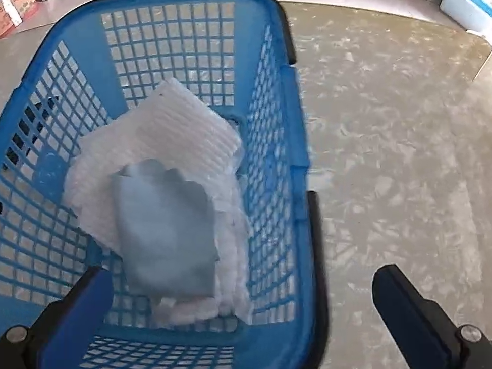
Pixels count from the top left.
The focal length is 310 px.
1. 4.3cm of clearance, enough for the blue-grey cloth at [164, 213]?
No.
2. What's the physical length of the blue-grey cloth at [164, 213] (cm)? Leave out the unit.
9.5
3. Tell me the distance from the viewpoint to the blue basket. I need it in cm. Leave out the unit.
22.7
